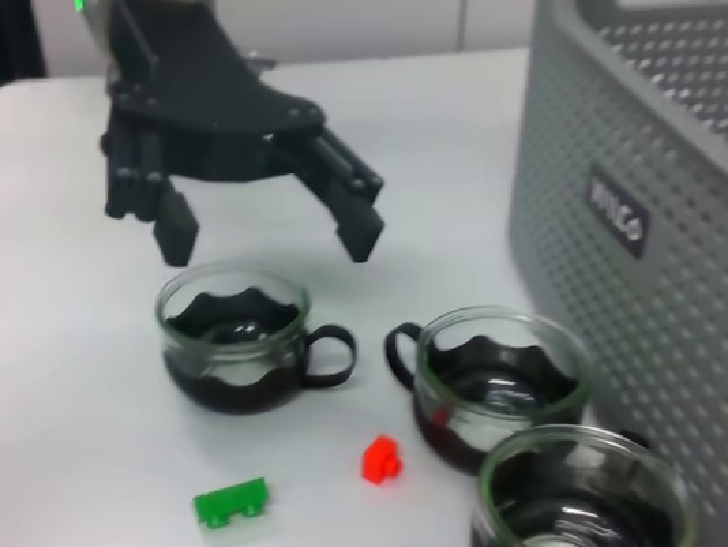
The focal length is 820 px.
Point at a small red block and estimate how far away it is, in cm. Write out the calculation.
Location: (381, 463)
Edges: (366, 477), (396, 447)
Apparent size = sqrt((396 - 366)^2 + (477 - 447)^2) = 42 px
Real size ≈ 1.9 cm
Distance from the camera = focal length * real size / apparent size = 820 * 1.9 / 42 = 37.1 cm
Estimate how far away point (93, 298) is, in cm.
48.6
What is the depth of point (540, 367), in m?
0.389
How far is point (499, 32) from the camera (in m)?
0.792
